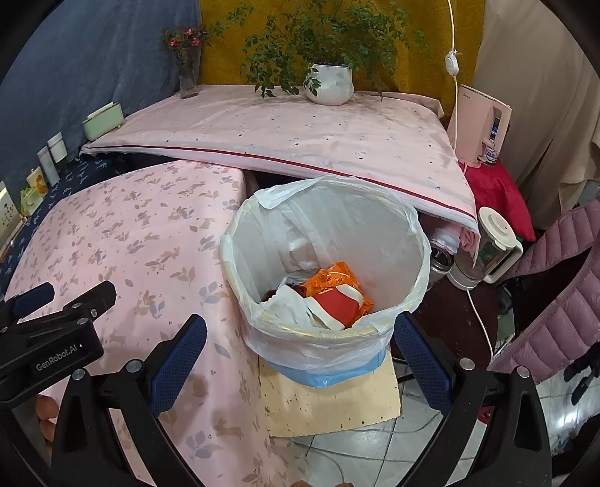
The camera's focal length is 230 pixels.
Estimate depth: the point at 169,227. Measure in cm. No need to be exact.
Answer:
roughly 30 centimetres
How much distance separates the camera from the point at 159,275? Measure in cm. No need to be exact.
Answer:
roughly 24 centimetres
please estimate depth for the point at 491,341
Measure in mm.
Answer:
roughly 436 millimetres
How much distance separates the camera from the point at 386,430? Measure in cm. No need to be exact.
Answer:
roughly 65 centimetres
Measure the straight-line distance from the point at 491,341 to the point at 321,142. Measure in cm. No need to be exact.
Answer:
roughly 65 centimetres
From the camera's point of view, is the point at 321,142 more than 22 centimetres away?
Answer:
yes
